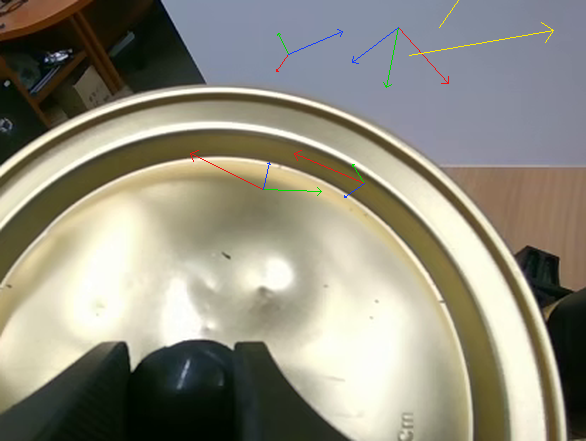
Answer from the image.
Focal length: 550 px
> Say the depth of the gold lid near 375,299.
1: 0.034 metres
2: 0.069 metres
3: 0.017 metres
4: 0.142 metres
4
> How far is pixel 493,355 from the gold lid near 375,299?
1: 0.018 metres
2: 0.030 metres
2
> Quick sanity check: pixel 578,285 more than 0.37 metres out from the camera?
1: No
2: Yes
2
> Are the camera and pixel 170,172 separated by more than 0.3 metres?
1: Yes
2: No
2
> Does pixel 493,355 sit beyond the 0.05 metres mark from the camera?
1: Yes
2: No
1
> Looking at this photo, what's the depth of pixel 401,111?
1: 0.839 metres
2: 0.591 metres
2
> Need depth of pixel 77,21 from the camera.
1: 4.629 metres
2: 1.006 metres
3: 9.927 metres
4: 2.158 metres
4
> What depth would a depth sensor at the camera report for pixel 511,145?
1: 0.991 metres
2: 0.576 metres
2
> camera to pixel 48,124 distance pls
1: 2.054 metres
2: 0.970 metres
1
